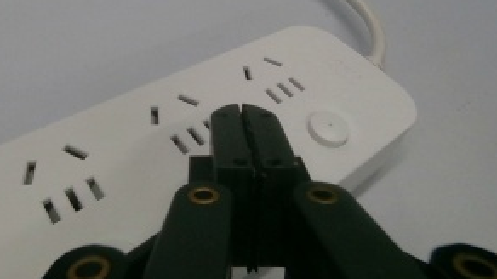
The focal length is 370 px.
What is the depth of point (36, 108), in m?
0.160
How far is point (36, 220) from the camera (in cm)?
9.7
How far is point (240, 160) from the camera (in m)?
0.074
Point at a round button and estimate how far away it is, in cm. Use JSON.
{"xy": [329, 128], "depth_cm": 12.9}
